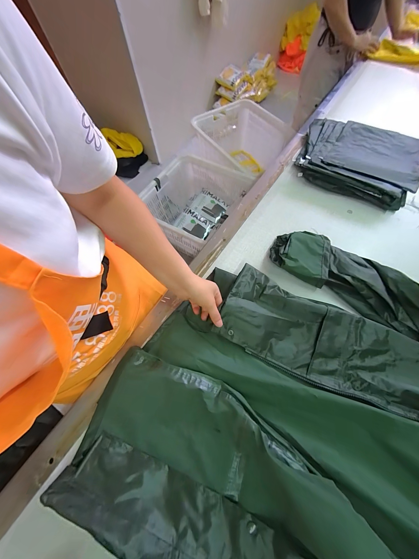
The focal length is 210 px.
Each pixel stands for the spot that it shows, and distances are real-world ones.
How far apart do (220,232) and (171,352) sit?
327mm

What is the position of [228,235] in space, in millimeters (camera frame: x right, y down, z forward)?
(53, -122, 555)

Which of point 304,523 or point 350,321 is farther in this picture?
point 350,321

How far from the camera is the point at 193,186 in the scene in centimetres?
143.3

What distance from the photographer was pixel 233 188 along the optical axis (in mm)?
1359

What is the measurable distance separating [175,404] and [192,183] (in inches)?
53.96

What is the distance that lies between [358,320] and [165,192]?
1301 mm

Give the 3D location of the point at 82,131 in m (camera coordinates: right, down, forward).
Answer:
(-0.128, -0.150, 0.204)

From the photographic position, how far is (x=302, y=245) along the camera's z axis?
0.49 metres

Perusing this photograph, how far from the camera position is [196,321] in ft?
1.49

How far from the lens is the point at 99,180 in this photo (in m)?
0.25

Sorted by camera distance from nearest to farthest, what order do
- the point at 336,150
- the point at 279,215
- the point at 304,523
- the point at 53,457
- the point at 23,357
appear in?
the point at 23,357
the point at 304,523
the point at 53,457
the point at 279,215
the point at 336,150

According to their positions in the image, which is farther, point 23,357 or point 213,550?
point 213,550

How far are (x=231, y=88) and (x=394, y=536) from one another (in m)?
2.58

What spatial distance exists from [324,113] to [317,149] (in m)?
0.30

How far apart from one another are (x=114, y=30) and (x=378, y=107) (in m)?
1.43

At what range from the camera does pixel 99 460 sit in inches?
13.84

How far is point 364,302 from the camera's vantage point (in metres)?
0.45

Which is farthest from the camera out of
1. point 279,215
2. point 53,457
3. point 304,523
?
point 279,215

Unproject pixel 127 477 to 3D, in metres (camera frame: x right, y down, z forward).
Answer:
(-0.128, 0.311, 0.344)

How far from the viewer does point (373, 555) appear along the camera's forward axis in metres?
0.26

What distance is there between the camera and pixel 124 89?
52.62 inches

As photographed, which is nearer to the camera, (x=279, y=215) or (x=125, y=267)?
(x=125, y=267)
